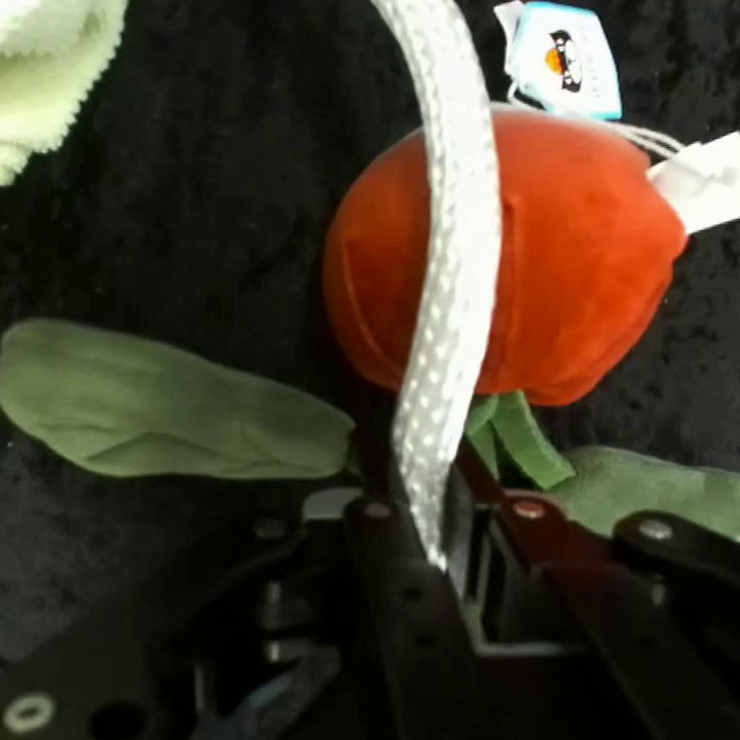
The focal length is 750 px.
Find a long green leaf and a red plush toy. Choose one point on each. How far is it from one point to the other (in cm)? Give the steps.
Long green leaf: at (170, 407), depth: about 18.5 cm
Red plush toy: at (568, 266), depth: about 17.0 cm
Gap in the image plane: about 9.8 cm
Depth gap = 18.5 - 17.0 = 1.5 cm
Straight-line distance = sqrt(gap in the image plane^2 + depth gap^2) = sqrt(9.8^2 + 1.5^2) = 9.9 cm
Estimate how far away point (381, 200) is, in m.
0.18
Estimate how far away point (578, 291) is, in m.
0.17
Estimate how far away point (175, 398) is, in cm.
18.5
